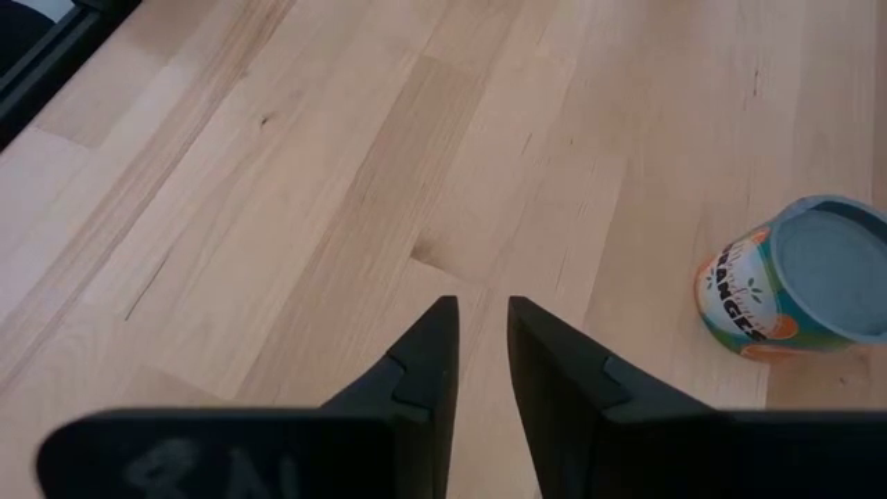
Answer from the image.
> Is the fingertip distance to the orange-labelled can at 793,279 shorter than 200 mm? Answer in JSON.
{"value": true}
